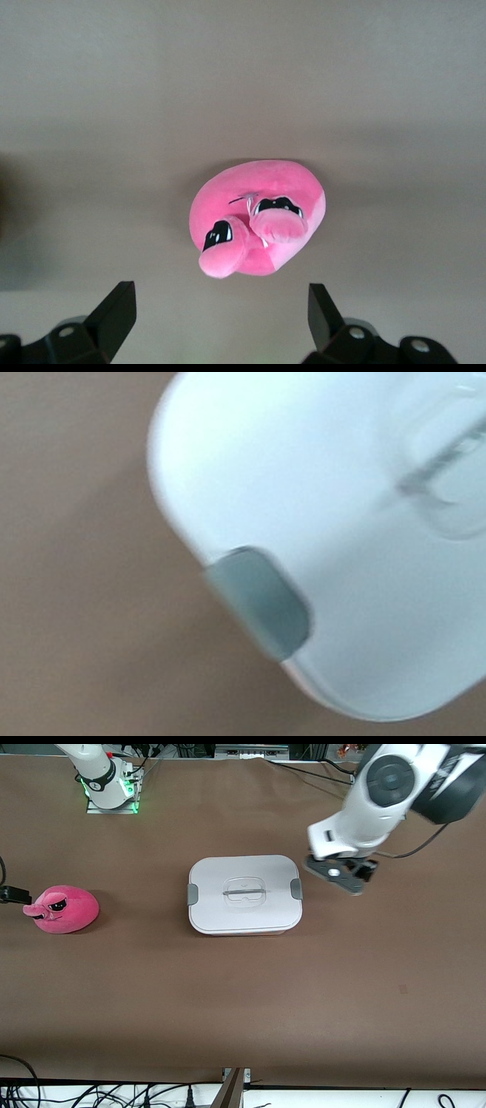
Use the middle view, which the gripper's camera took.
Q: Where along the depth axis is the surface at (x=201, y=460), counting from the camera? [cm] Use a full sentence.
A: Measured from the camera, the surface at (x=201, y=460) is 30.6 cm away.
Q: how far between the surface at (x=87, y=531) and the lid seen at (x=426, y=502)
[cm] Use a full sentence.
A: The lid seen at (x=426, y=502) lies at a distance from the surface at (x=87, y=531) of about 24.4 cm.
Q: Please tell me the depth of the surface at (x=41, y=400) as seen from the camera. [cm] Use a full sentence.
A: From the lens, the surface at (x=41, y=400) is about 41.8 cm away.
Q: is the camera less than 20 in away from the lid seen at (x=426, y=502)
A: yes
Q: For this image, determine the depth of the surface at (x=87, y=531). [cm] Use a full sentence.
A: From the lens, the surface at (x=87, y=531) is about 44.3 cm away.
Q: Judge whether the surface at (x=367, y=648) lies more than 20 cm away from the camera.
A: yes
